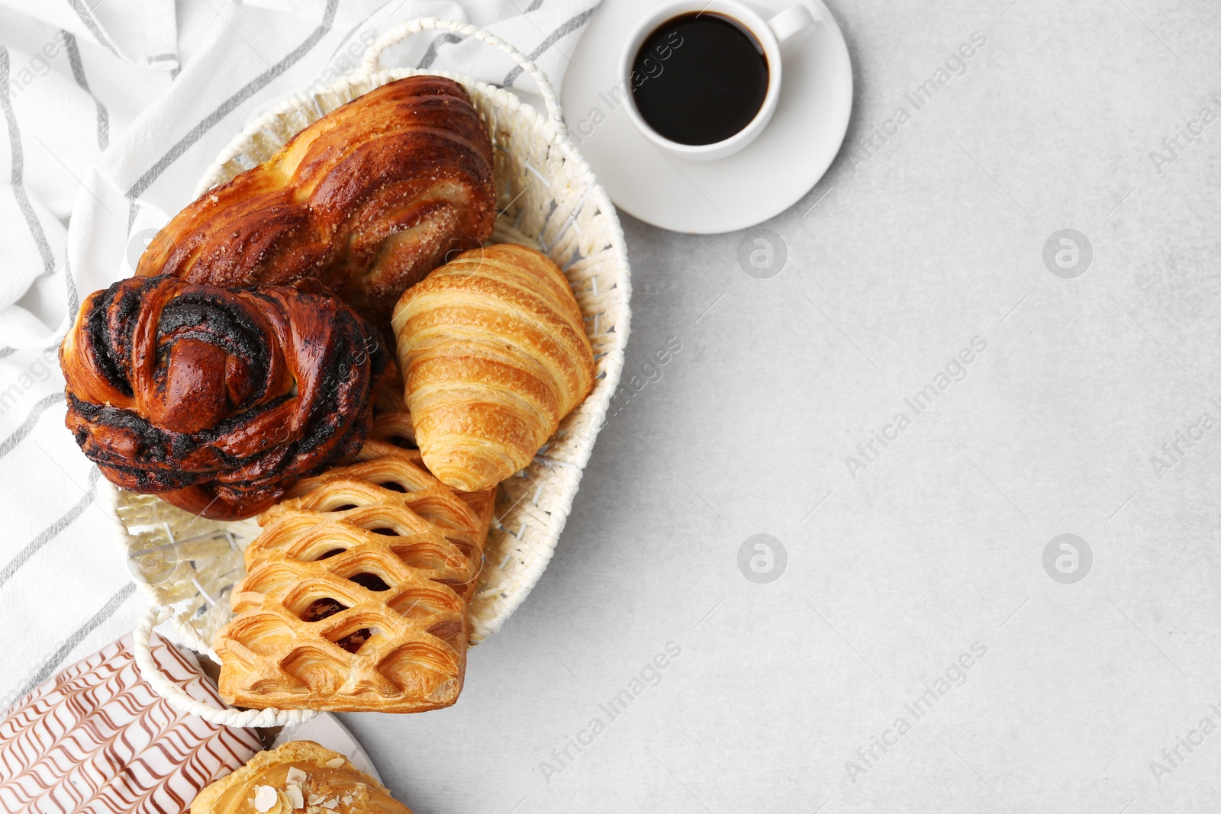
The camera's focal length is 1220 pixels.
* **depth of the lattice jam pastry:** 482 mm.
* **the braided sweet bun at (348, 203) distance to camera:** 491 mm.
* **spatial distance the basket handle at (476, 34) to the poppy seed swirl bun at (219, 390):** 190 mm.
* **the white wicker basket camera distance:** 562 mm.
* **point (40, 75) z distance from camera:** 610 mm.
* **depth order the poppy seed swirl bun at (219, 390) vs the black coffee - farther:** The black coffee.
